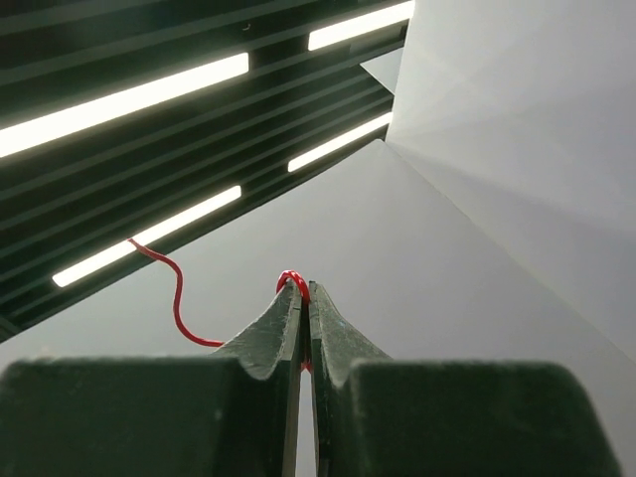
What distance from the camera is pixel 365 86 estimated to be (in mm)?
2732

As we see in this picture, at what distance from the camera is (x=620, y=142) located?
1.458 feet

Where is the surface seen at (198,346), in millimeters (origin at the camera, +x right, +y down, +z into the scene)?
(-157, 146, 544)

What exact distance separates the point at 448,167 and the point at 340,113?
2197mm

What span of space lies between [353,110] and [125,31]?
1735mm

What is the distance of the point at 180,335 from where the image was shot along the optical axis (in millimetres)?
549

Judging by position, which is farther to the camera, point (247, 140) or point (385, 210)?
point (247, 140)

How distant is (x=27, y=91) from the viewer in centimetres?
140.7

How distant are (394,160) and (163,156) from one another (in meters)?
1.473

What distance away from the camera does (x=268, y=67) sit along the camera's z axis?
197.2cm

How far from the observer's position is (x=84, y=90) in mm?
1514

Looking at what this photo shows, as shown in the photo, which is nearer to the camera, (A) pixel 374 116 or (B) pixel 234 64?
(B) pixel 234 64

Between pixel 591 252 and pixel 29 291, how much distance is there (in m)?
2.375

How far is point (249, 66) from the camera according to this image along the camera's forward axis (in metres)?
1.907

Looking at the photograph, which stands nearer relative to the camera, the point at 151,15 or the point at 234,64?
the point at 151,15

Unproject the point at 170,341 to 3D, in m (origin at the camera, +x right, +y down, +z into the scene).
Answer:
(-0.195, 0.138, 0.542)

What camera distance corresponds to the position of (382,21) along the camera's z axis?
230.6 centimetres
